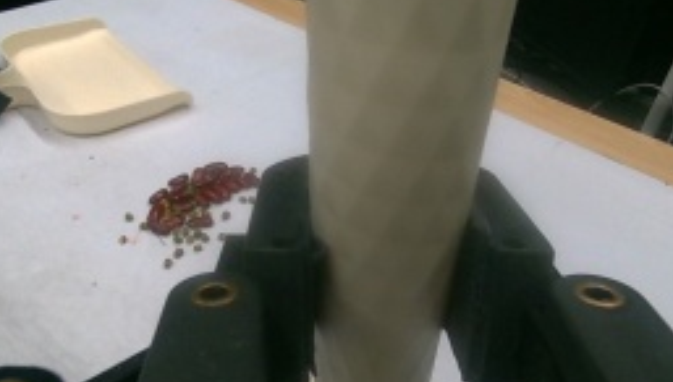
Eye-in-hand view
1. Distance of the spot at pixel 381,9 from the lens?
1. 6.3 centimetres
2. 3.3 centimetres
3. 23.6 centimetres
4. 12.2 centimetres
1
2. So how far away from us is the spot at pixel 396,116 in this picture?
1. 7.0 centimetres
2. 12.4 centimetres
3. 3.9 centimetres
1
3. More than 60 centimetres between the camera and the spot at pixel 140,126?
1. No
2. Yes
1
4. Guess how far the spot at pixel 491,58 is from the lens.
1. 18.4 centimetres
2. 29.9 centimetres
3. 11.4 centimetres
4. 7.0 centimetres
4
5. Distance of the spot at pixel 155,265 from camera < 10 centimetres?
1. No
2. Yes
1
